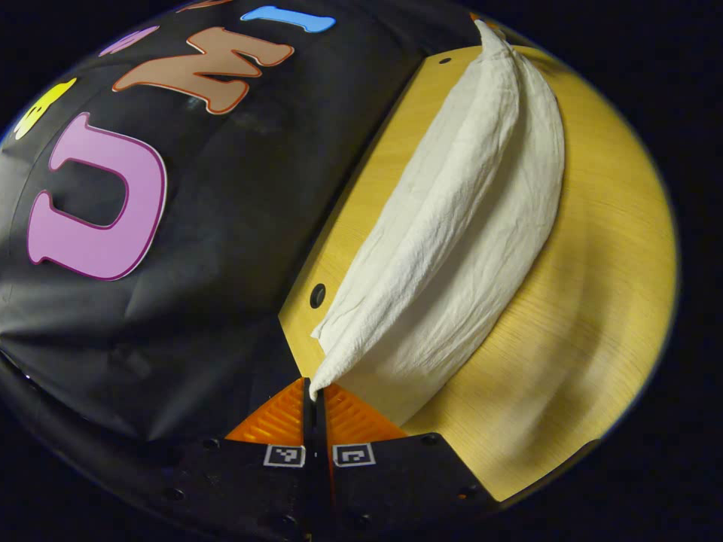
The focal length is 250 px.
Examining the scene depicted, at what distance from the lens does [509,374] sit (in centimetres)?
16.3

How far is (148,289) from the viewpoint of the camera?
31.5 cm

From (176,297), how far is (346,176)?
49.2cm

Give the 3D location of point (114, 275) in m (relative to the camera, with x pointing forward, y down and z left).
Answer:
(0.246, 0.007, 0.415)

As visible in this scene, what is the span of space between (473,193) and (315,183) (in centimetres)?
45.3

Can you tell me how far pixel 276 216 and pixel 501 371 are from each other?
0.48m

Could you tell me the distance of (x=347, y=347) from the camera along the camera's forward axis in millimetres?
117

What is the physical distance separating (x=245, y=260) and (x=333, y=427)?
0.46 meters

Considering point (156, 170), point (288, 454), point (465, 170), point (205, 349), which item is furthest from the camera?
point (205, 349)

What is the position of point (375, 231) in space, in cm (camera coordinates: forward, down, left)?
(39.0, -7.3, -2.4)

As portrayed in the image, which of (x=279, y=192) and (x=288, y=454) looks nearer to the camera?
(x=288, y=454)

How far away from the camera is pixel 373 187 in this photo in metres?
0.46

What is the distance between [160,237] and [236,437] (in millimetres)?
410

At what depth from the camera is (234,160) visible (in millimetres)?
351

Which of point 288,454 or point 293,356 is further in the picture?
point 293,356

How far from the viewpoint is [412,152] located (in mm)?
404

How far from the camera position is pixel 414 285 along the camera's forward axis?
0.381 ft

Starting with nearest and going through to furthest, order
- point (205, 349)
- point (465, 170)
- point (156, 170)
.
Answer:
1. point (465, 170)
2. point (156, 170)
3. point (205, 349)

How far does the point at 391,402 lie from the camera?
157mm

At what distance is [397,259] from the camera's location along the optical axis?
0.12 m

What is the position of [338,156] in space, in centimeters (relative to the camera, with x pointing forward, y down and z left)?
(50.9, -30.5, 4.3)

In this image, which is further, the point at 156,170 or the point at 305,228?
the point at 305,228

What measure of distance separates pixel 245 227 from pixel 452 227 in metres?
0.42
